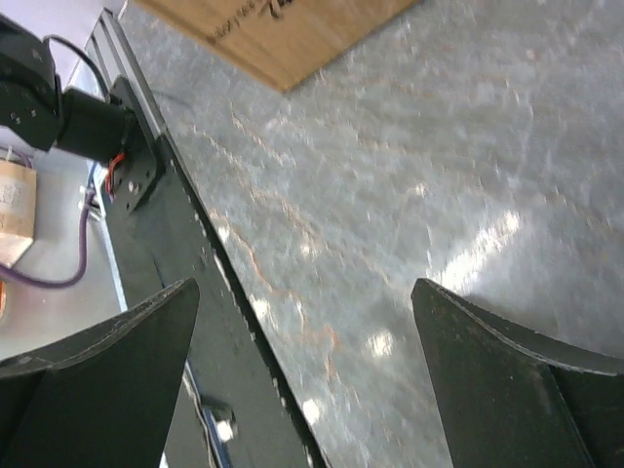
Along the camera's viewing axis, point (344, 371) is 7.5 in out.
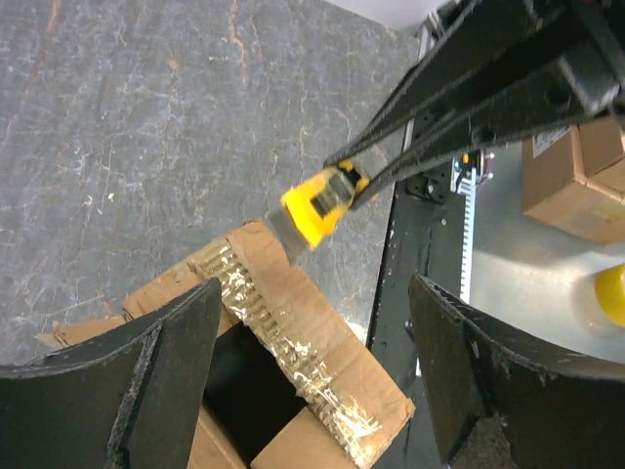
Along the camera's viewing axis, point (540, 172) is 23.5 in out.
